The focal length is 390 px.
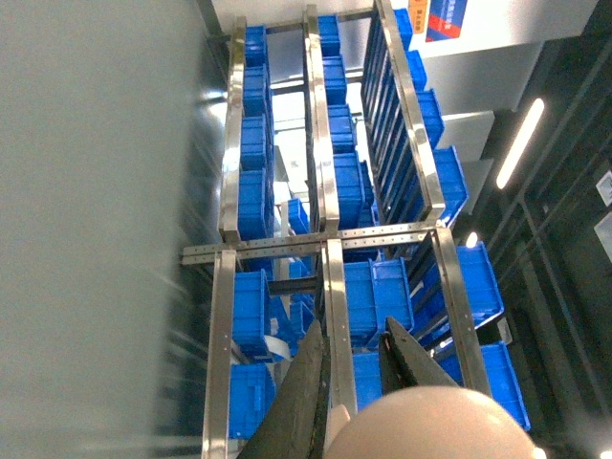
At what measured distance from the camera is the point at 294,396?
6.9 centimetres

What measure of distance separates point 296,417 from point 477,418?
3.0 cm

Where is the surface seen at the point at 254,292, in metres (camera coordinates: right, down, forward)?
(-0.307, 0.273, 1.893)

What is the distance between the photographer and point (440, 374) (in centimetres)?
7.1

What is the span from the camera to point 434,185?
1.965 metres

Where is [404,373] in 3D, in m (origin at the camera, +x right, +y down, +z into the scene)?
(0.017, 0.027, 0.076)

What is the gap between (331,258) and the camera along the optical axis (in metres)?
1.889

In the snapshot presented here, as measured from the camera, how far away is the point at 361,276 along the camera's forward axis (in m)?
1.861

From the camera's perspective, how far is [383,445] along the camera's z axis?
0.205 feet

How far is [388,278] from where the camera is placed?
1.851 m

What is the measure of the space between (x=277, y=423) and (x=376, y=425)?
17 millimetres

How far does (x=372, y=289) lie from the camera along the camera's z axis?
1824 mm

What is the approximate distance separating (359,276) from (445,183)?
0.706 m

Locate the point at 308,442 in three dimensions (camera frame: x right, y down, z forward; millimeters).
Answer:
(-1, 33, 60)

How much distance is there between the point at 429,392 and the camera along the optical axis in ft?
0.235
